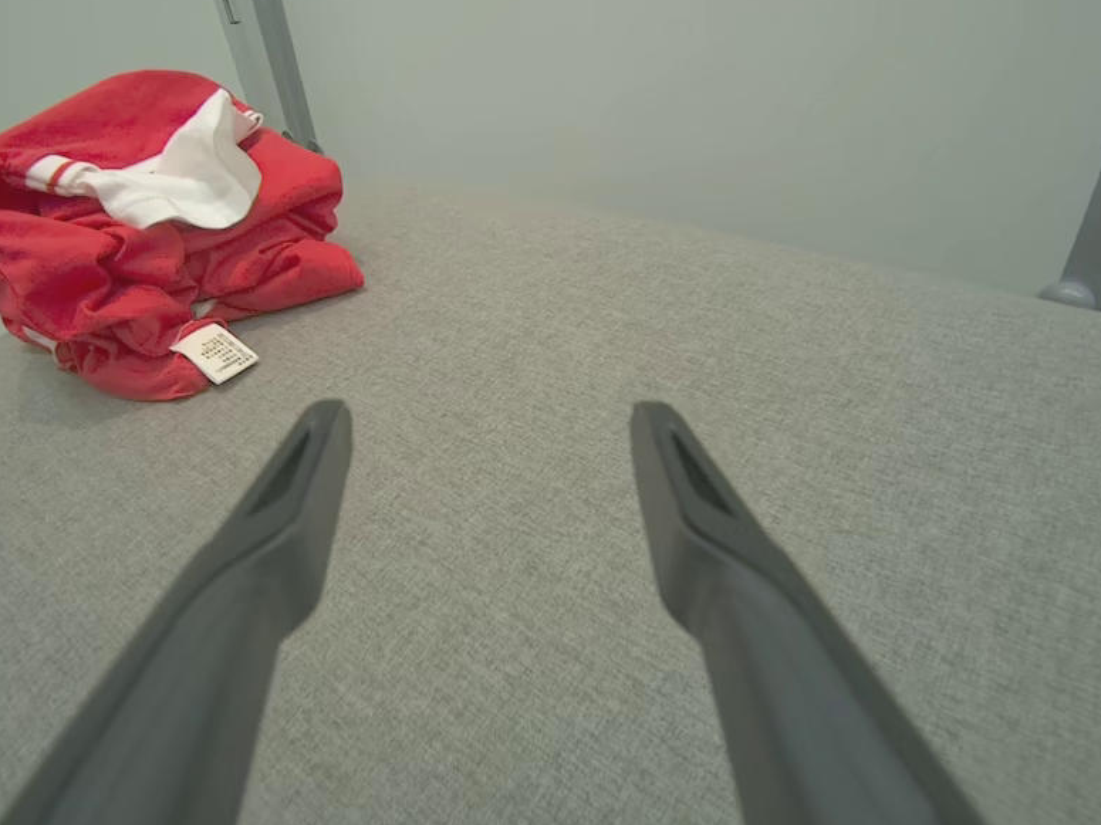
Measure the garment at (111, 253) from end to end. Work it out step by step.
Actual size ≈ 17.5 cm
Edge pixels: (3, 324), (289, 139)
Apparent size = √((289 − 3)² + (324 − 139)²) = 341 px
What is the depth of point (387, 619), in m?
0.213
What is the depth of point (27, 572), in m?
0.260
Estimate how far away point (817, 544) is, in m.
0.209
